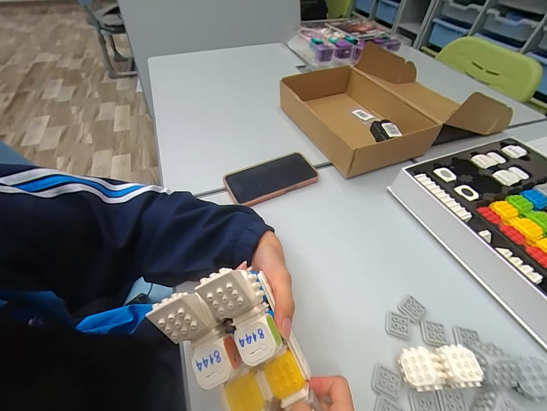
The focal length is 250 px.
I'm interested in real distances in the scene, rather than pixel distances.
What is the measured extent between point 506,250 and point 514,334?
10.7 cm

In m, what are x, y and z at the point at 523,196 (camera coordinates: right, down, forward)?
(0.404, -0.014, 0.404)

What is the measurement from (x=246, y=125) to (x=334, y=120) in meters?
0.634

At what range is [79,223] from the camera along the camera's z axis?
0.284 metres

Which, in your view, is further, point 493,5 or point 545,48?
point 493,5

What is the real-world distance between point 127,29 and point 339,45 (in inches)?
28.87

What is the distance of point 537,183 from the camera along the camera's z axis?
0.429 metres

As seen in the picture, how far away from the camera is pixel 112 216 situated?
317 mm

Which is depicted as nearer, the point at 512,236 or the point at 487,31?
the point at 512,236

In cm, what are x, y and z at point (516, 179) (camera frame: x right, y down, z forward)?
(40.8, -4.3, 42.1)

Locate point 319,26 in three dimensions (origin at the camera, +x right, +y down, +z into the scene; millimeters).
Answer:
(155, -608, 849)

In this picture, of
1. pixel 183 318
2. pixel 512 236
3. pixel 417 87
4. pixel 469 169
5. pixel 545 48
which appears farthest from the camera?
pixel 545 48

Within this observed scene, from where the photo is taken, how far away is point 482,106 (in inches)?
19.40

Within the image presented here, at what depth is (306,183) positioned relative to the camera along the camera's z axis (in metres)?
0.462

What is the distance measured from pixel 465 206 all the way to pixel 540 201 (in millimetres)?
143

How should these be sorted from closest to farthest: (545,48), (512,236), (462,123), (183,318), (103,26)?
(183,318) → (512,236) → (462,123) → (545,48) → (103,26)

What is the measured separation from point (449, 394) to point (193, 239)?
12.97 inches

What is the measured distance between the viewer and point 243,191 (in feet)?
1.438

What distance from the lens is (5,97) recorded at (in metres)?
1.743

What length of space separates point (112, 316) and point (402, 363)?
0.465 meters

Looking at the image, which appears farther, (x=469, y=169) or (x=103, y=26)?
(x=103, y=26)

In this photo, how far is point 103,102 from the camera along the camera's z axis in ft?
5.684

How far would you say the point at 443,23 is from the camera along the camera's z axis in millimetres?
1669
